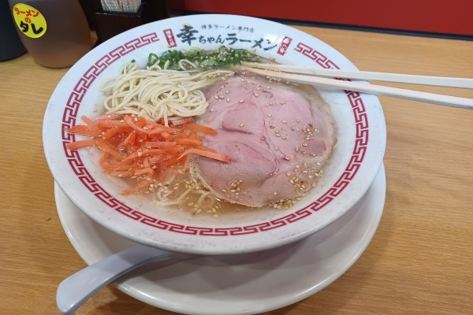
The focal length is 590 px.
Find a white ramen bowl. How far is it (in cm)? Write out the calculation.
Location: (230, 224)
Edge pixels: (43, 135), (384, 149)
Apparent size = sqrt((384 - 43)^2 + (149 - 135)^2) = 341 px
True size ≈ 21.6 cm
Distance = focal length * true size / apparent size = 590 * 21.6 / 341 = 37.4 cm
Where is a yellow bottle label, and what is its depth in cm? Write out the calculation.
Location: (29, 20)
Edge pixels: (15, 5), (42, 35)
Apparent size = sqrt((42 - 15)^2 + (35 - 5)^2) = 40 px
True size ≈ 3.4 cm
Distance = focal length * true size / apparent size = 590 * 3.4 / 40 = 50.1 cm
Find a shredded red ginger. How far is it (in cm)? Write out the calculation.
Location: (143, 146)
Edge pixels: (68, 143), (229, 157)
Apparent size = sqrt((229 - 68)^2 + (157 - 143)^2) = 162 px
True size ≈ 10.9 cm
Distance = focal length * true size / apparent size = 590 * 10.9 / 162 = 39.7 cm
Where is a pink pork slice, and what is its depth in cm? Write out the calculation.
Location: (263, 140)
Edge pixels: (192, 167), (331, 118)
Apparent size = sqrt((331 - 192)^2 + (167 - 118)^2) = 147 px
True size ≈ 10.3 cm
Distance = focal length * true size / apparent size = 590 * 10.3 / 147 = 41.3 cm
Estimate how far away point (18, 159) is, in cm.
44.5
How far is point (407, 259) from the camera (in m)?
0.391
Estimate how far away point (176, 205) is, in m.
0.373
